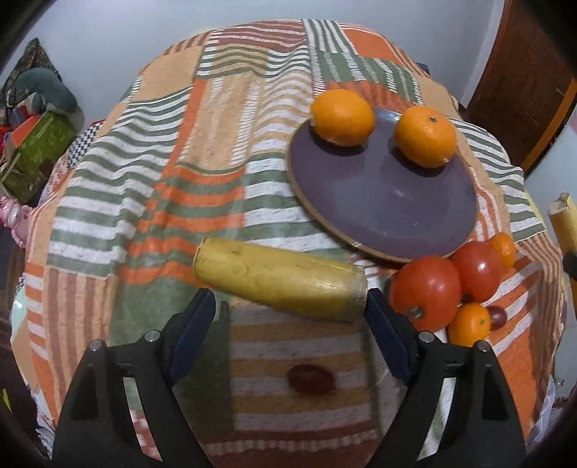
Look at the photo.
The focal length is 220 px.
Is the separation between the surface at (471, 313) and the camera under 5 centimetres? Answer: No
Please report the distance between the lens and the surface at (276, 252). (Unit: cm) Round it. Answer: 13 centimetres
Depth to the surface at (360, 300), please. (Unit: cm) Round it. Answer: 11 centimetres
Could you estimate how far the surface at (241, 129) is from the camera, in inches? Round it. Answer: 9 inches
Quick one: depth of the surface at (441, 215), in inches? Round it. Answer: 7 inches
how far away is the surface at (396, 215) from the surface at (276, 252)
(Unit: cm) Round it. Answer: 11 centimetres
